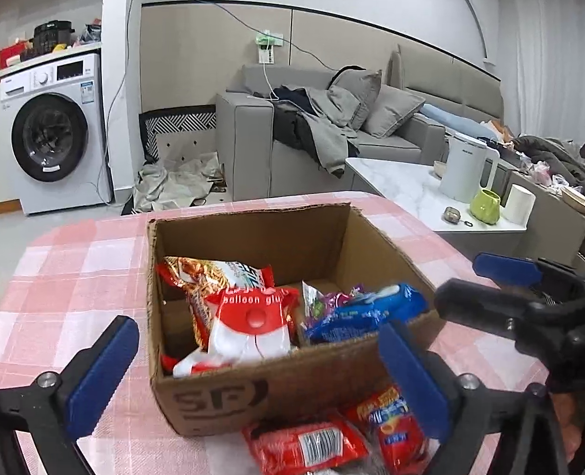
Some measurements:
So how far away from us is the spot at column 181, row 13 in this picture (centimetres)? 152
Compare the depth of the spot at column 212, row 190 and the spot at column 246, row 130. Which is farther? spot at column 212, row 190
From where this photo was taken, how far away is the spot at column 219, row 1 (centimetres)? 156
